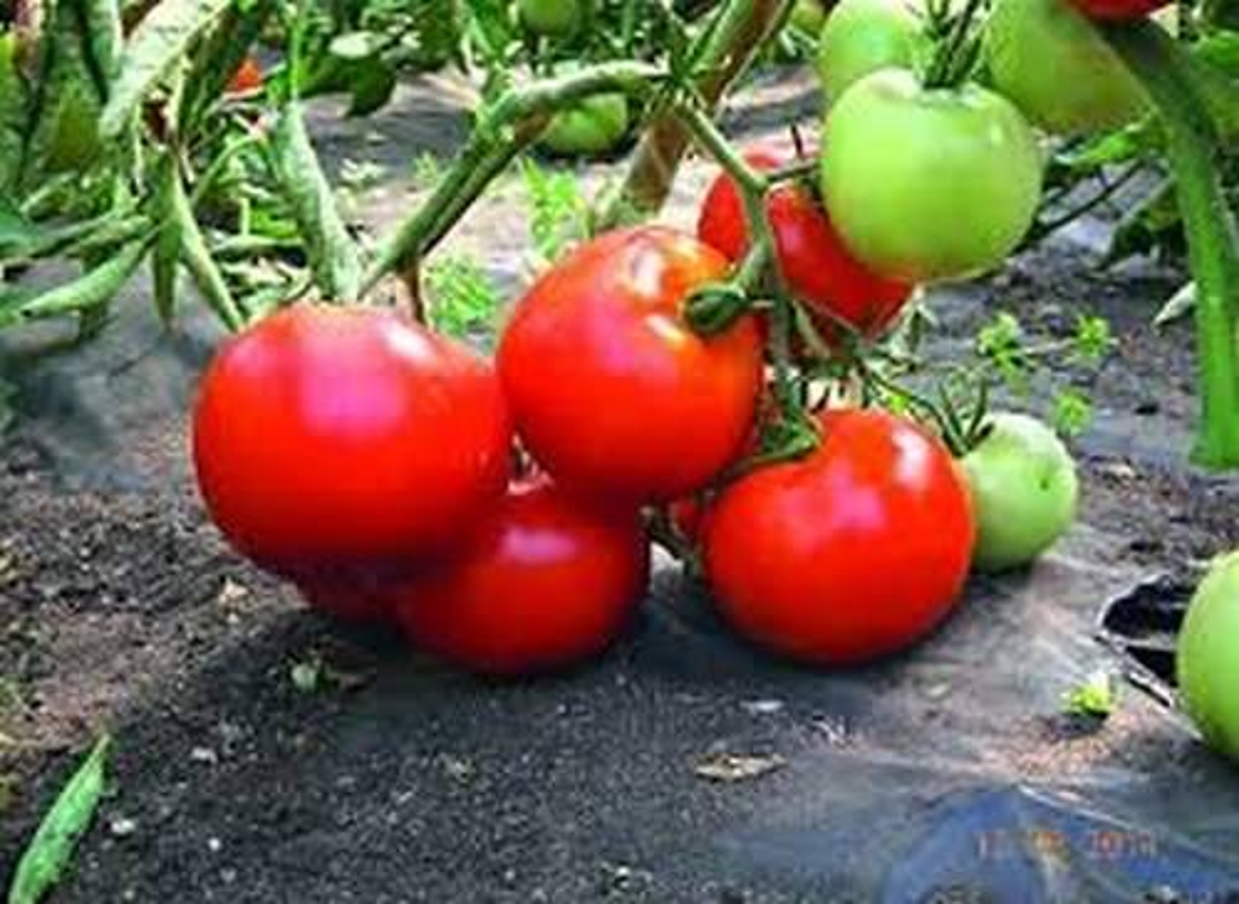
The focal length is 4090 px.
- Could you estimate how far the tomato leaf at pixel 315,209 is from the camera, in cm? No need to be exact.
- I'd estimate 114 cm.
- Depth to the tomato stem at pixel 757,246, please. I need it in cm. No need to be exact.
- It's roughly 116 cm from the lens.
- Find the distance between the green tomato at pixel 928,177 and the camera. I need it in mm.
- About 1084 mm.
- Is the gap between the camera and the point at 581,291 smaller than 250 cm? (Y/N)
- Y
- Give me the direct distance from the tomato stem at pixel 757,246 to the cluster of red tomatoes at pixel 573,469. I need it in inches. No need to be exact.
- About 3 in apart.
